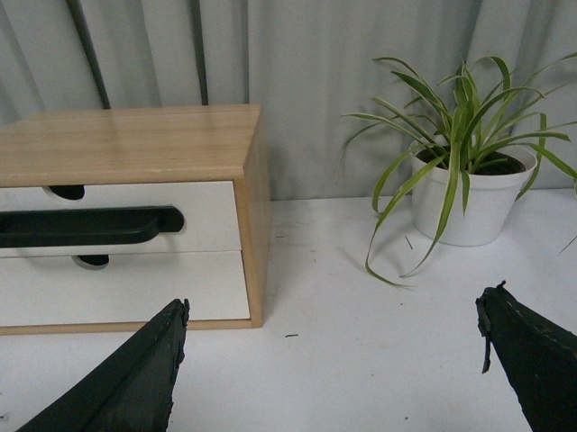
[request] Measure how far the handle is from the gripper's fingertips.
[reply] ~29.8 cm
